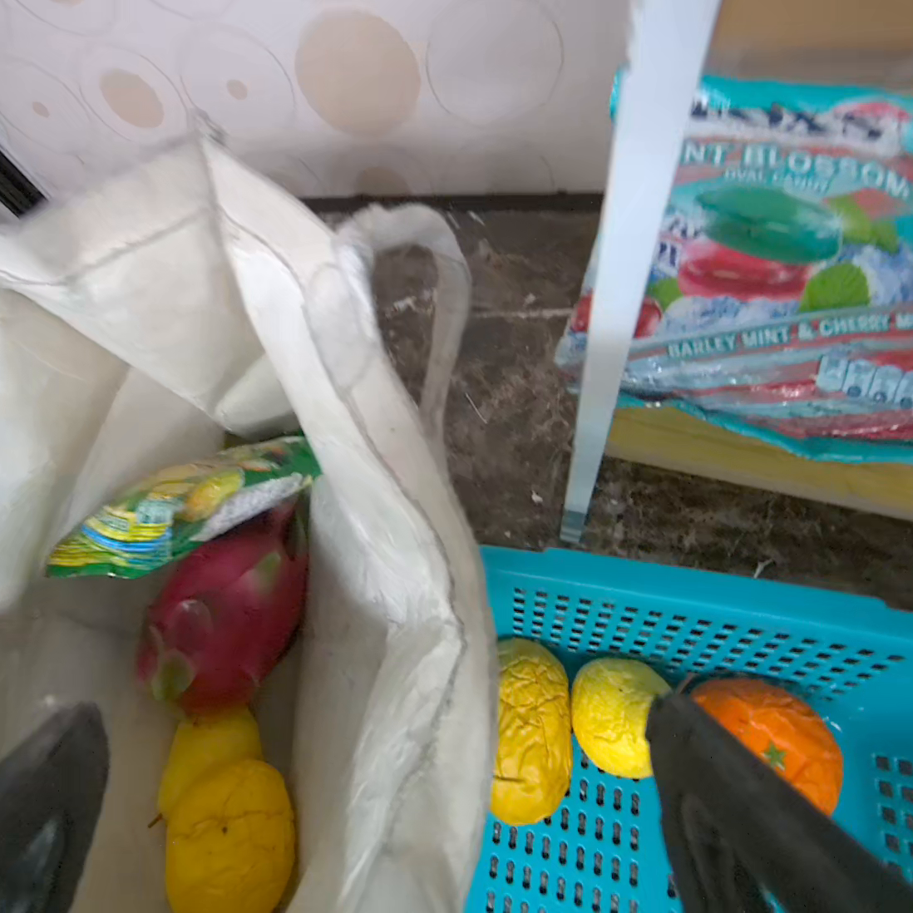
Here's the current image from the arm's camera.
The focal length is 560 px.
1. If a scanner bar swept this photo starting at its right side, which would it pass over sooner, the orange located at 769,717 or the pink dragon fruit located at 225,609?
The orange.
2. Would the green packet located at 198,499 be cut away before the middle if you cropped the photo bit by bit from its right side?
No.
3. If a robot mixed up left and right and fetched what it thought was the right one of the orange located at 769,717 and the pink dragon fruit located at 225,609 in this image, which would it bring, the pink dragon fruit located at 225,609 or the orange located at 769,717?
The pink dragon fruit.
4. If the gripper shifted slightly left, as seen from its camera, would its distance to the green packet located at 198,499 become smaller or larger?
Smaller.
